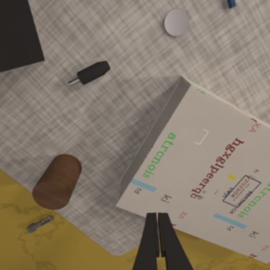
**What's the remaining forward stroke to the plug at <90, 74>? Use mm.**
60 mm or so.

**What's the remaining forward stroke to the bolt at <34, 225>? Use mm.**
68 mm or so.

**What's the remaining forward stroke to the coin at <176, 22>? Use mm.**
69 mm or so.

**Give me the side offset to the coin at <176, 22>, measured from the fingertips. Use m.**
From here, 0.016 m to the right.

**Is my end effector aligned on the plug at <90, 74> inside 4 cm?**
No

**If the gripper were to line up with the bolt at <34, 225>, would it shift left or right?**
For the bolt at <34, 225>, it's left.

